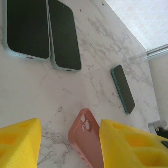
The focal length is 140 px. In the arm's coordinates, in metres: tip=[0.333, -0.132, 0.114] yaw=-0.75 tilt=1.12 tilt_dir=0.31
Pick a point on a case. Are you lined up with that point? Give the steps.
Case: at (85, 140)
Where the gripper would land, going straight down: (8, 130)
Gap right in the image ≈ 0.119 m
Gap up in the image ≈ -0.008 m
Image right, in the arm's axes = (cos(yaw), sin(yaw)) = (cos(-0.75), sin(-0.75)) = (0.732, -0.682)
Image up, in the arm's axes = (-sin(yaw), cos(yaw)) = (0.682, 0.732)
Move = gap right × image right + gap up × image up = 0.119 × (0.732, -0.682) + (-0.008) × (0.682, 0.732) = (0.082, -0.087) m
New position = tip + move = (0.333, -0.132) + (0.082, -0.087) = (0.415, -0.219) m
Distance to move = √(0.082² + (-0.087)²) = 0.120 m
Lined up (within 0.02 m)? 0.120 ≥ 0.02, so no
